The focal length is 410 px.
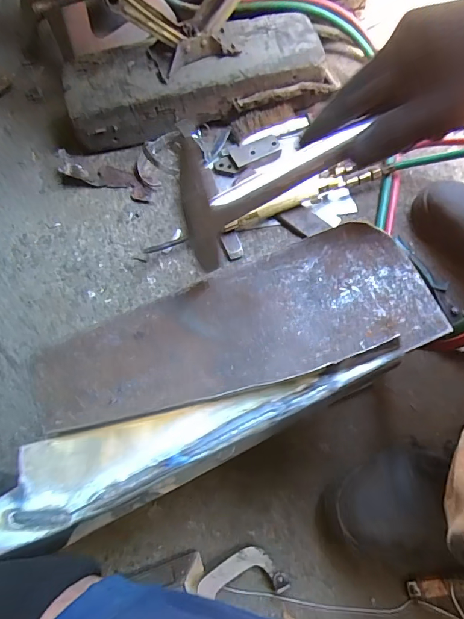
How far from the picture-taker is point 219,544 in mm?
496

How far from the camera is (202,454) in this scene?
0.29 m

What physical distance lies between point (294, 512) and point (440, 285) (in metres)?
0.37

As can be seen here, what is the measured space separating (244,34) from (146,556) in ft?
2.60

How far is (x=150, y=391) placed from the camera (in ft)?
1.02

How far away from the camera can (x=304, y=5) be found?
2.292 ft

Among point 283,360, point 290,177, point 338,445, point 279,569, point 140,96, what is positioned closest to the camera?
point 290,177

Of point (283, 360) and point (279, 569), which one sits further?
point (279, 569)

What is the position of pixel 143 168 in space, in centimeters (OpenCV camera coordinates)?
(-15.2, -24.1, 69.6)

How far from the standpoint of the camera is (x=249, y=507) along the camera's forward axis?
514mm

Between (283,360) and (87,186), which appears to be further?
(87,186)

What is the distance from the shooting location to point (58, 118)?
743mm

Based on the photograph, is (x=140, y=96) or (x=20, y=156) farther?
(x=20, y=156)

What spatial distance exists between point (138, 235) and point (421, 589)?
60.5 cm

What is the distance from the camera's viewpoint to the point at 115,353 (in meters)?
0.32

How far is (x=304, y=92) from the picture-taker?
0.69 metres

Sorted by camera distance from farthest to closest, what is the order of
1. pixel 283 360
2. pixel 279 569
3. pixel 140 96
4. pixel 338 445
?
pixel 140 96, pixel 338 445, pixel 279 569, pixel 283 360

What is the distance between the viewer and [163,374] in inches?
12.34

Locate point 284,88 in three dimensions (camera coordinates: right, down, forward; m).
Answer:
(0.087, -0.369, 0.678)

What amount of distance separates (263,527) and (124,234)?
47.4 cm

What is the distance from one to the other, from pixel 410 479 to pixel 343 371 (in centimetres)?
22.8

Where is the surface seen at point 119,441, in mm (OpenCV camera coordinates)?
(-82, 96, 296)

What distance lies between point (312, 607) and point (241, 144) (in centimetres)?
67.6
